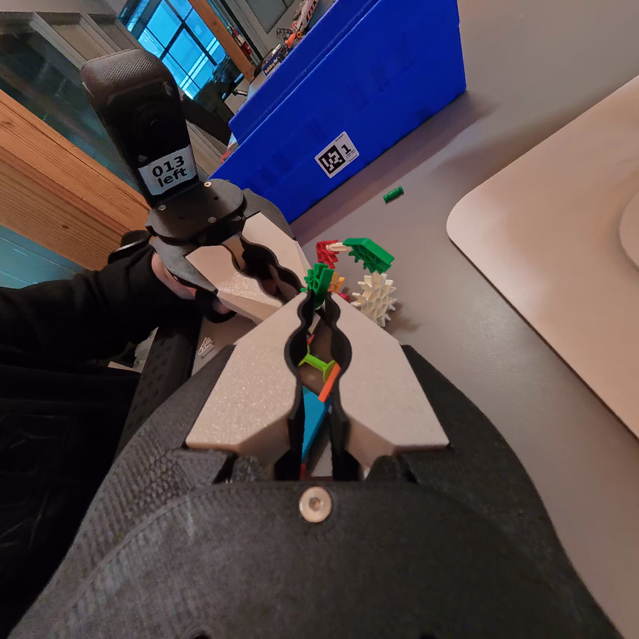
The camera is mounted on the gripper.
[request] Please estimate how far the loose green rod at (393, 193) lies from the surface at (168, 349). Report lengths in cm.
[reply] approximately 32.4 cm
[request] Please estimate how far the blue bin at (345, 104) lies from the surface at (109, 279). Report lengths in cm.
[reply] approximately 36.3 cm
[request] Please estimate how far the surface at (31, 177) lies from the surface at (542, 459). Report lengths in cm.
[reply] approximately 83.6 cm
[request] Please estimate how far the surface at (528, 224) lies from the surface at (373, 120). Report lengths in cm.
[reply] approximately 19.4 cm
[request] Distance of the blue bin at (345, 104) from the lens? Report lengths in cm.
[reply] approximately 25.2 cm
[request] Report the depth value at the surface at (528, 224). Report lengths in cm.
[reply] approximately 15.5 cm
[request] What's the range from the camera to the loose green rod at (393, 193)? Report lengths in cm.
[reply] approximately 24.3 cm
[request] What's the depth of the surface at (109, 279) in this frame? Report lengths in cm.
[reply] approximately 36.6 cm
